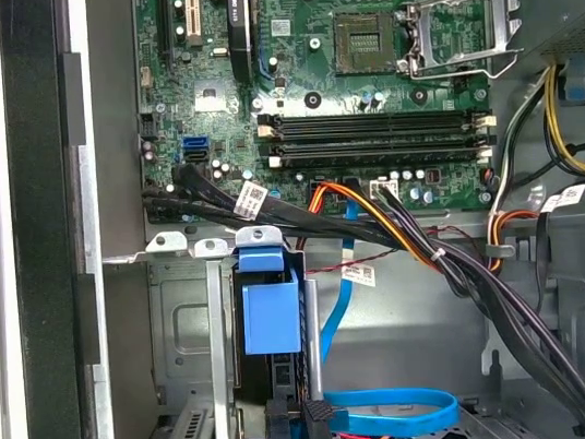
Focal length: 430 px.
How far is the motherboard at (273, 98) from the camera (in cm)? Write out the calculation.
Real size ≈ 24.6 cm
Edge pixels: (139, 98), (488, 98)
Size in pixels = 488 - 139 = 349 px
Depth = focal length × real size / size in pixels = 430 × 24.6 / 349 = 30.3 cm
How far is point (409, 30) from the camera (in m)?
0.300
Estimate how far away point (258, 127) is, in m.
0.286
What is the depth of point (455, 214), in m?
0.312
